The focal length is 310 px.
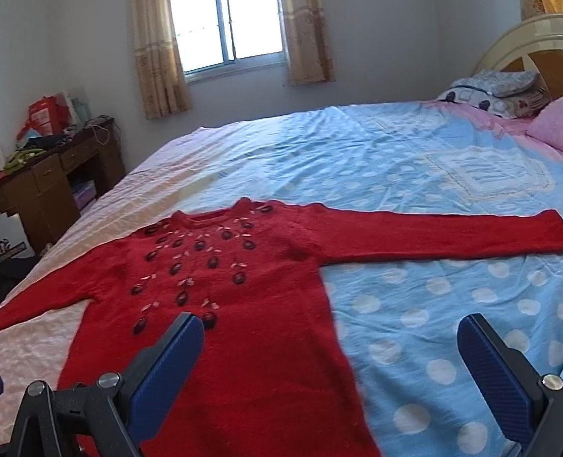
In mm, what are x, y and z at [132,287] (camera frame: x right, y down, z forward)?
(-222, 86, 407)

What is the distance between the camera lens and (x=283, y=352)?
0.910 feet

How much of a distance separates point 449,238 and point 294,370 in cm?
27.9

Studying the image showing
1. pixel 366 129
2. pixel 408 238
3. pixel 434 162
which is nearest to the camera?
pixel 408 238

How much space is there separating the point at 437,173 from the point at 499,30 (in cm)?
152.7

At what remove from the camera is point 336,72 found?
6.806 ft

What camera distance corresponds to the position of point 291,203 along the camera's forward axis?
57.8 centimetres

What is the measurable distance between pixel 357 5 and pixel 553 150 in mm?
1920

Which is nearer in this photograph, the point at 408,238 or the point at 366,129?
the point at 408,238

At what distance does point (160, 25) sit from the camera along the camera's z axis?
182.4 centimetres

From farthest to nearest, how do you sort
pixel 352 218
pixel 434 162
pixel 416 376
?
pixel 434 162, pixel 352 218, pixel 416 376

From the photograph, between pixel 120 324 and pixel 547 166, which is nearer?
pixel 120 324

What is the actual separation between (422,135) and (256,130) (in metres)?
0.676

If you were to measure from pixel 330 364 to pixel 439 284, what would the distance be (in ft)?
0.535

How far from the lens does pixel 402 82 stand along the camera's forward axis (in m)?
2.079

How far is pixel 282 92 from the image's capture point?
2198 mm

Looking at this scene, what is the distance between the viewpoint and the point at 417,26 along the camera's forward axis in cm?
185.6

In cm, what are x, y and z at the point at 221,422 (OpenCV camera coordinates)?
(-5.8, 16.7, 22.4)

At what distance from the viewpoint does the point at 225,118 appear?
2291 mm

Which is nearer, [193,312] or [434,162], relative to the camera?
[193,312]

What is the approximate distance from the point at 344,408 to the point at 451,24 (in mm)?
2494

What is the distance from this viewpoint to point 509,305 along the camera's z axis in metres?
0.257

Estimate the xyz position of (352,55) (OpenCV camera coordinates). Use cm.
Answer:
(49.6, -131.7, 200.6)
